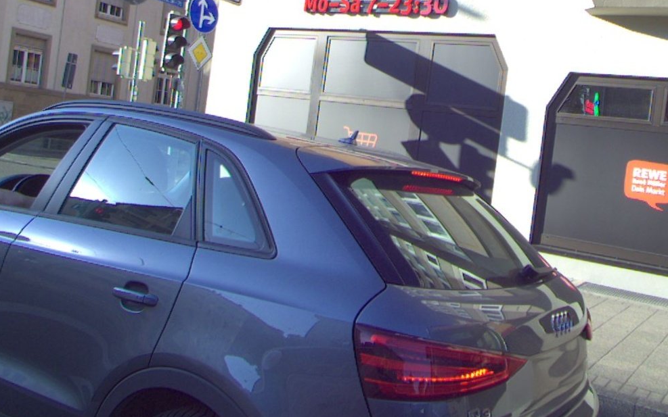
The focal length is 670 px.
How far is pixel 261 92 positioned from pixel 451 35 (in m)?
3.88

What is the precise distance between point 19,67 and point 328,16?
25525mm

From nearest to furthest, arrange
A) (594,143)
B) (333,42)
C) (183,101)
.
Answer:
(594,143), (333,42), (183,101)

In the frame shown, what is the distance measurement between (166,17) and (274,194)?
32.0 m

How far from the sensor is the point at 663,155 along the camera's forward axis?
8.37 m

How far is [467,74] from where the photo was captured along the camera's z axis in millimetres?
9894

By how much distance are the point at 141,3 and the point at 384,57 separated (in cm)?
375

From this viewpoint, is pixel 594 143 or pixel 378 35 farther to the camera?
pixel 378 35

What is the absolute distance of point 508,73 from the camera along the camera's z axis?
9432 mm

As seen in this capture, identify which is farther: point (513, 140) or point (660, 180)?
point (513, 140)

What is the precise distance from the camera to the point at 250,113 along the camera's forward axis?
1247 centimetres

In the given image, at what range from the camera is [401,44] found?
34.8 ft

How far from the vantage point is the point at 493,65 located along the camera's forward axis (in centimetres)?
967

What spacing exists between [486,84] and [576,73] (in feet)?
4.46

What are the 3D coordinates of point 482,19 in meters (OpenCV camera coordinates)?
(2.24, -2.73, 9.72)

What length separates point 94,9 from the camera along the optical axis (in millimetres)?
28830

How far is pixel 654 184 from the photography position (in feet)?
27.6

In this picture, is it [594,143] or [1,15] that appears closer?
[594,143]

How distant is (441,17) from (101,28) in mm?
22801

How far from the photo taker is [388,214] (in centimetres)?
317

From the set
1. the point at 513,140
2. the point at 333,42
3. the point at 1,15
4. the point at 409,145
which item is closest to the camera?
the point at 513,140

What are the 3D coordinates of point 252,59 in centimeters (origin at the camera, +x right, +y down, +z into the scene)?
(-148, -265, 1235)

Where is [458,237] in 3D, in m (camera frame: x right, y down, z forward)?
(0.47, 0.10, 2.47)
